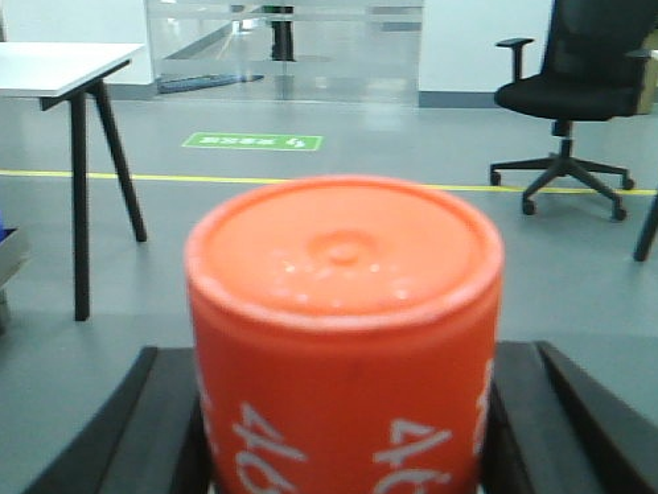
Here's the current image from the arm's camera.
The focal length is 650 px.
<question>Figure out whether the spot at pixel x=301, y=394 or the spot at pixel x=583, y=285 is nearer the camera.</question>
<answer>the spot at pixel x=301, y=394</answer>
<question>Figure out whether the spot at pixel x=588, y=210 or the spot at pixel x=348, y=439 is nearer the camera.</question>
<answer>the spot at pixel x=348, y=439</answer>
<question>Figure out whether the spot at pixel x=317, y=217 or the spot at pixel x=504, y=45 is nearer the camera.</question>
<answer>the spot at pixel x=317, y=217</answer>
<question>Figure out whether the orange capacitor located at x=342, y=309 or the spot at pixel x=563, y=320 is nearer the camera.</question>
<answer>the orange capacitor located at x=342, y=309</answer>
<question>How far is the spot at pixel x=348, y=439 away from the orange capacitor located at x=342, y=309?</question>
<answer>Close to 1.6 cm.</answer>
